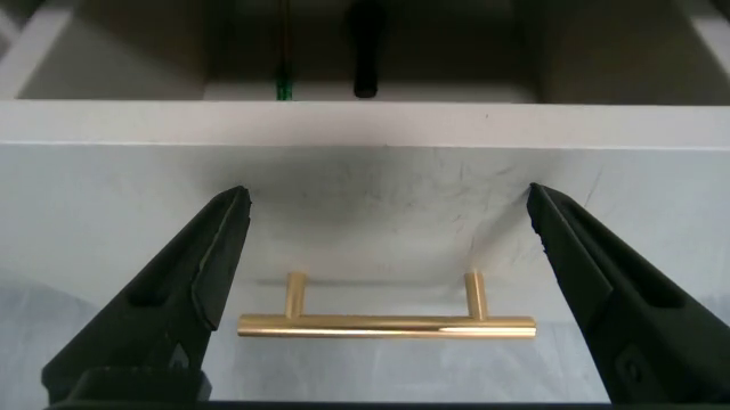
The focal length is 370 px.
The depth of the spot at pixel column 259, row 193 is 0.138m.
